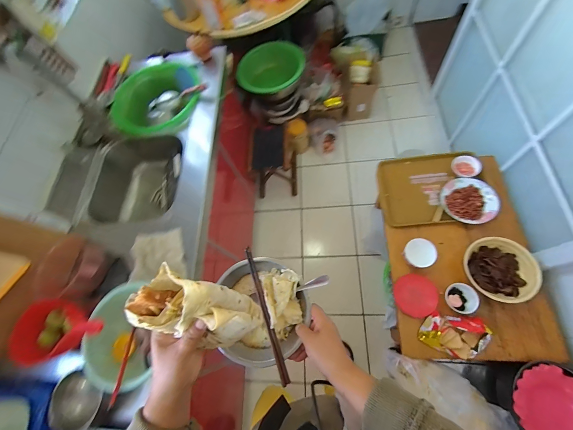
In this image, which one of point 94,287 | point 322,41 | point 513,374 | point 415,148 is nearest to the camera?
point 94,287

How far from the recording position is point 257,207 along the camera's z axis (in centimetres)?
169.8

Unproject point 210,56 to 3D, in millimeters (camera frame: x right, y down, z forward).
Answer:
(-329, -686, 1101)

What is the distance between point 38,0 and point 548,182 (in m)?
1.910

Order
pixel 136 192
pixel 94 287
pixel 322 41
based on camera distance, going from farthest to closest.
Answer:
pixel 322 41 → pixel 136 192 → pixel 94 287

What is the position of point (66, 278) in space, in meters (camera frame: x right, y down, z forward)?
(-0.685, 0.198, 0.790)

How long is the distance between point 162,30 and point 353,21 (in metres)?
1.282

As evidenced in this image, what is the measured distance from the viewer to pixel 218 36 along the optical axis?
1.137 meters

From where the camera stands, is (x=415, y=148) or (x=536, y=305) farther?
(x=415, y=148)

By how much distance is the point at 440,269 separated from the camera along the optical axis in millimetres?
988

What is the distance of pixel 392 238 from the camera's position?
107.7 centimetres

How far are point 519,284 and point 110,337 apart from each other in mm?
1303

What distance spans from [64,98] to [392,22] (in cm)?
235.8

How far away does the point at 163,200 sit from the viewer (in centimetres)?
111.8

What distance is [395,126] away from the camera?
5.446 ft

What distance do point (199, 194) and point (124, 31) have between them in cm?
109.2

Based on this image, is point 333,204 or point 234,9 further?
point 333,204

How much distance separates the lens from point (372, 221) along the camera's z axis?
1484 millimetres

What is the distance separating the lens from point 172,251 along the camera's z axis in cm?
74.4

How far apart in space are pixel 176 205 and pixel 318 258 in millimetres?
916

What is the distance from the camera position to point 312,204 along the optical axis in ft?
5.425

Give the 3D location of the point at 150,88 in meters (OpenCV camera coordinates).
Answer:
(-0.599, -0.555, 1.115)
